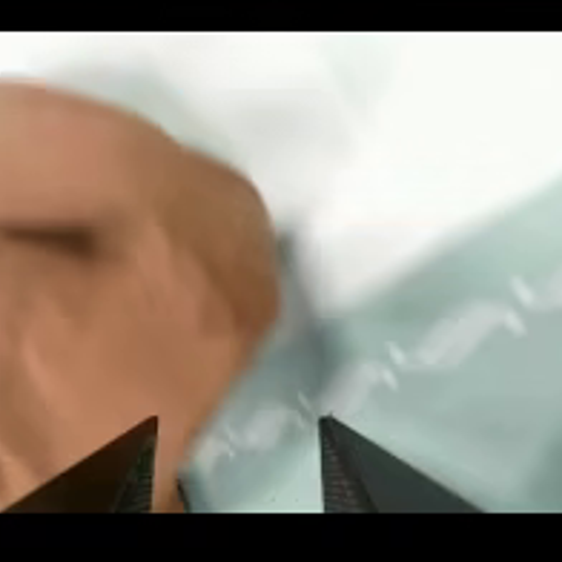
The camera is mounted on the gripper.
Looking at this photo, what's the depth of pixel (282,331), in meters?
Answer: ~0.186 meters
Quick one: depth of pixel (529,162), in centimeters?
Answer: ~13.9 centimeters
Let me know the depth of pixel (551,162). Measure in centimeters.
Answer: ~13.8 centimeters
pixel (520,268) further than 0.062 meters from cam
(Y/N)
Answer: Y
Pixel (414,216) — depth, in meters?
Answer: ~0.153 meters
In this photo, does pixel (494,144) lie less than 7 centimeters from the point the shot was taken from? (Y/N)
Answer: N
